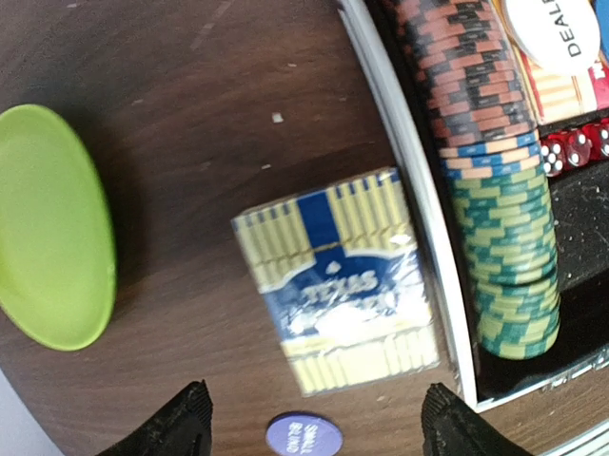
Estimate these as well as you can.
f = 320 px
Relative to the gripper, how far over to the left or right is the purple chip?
From here, 0.5 inches to the left.
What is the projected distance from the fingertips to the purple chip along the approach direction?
1.7 inches more.
